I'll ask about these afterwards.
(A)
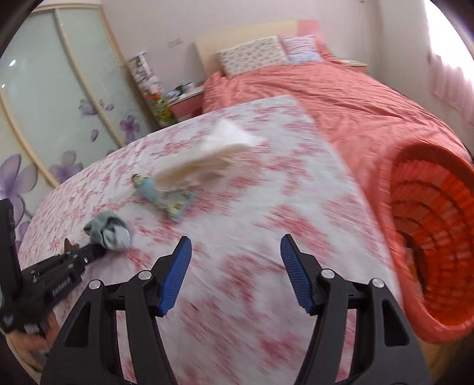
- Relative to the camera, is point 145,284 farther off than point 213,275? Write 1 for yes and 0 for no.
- 0
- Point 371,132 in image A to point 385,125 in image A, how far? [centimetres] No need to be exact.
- 14 cm
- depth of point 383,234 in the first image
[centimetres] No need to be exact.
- 11 cm
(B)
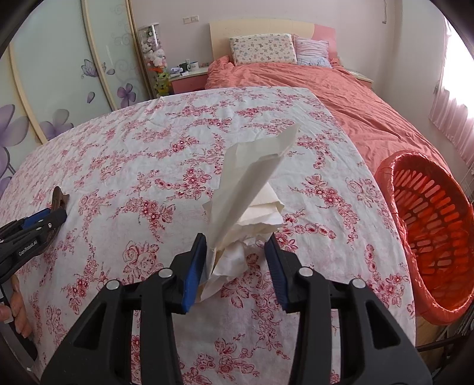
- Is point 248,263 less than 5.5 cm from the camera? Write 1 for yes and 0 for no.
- 0
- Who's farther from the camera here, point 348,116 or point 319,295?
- Point 348,116
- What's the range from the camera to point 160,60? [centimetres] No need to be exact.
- 147 cm
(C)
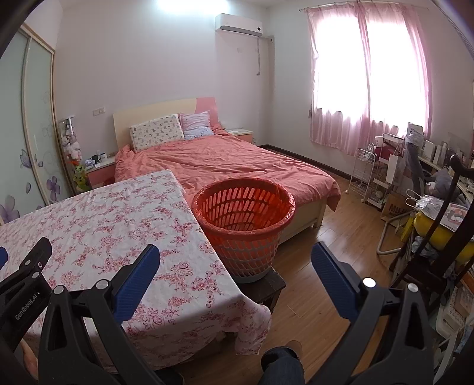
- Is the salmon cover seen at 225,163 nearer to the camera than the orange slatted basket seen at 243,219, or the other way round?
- The orange slatted basket
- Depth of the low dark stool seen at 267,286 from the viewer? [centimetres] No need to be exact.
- 52 cm
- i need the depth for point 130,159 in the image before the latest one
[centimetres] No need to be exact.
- 21 cm
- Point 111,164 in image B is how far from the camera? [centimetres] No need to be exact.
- 21 cm
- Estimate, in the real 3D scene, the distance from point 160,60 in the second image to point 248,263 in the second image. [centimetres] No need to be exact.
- 219 cm
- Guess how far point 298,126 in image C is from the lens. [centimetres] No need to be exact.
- 271 cm
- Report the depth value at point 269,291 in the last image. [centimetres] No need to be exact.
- 51 cm
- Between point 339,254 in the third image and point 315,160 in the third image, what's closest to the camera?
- Point 339,254 in the third image
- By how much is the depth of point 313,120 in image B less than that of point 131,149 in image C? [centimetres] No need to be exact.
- 170 cm
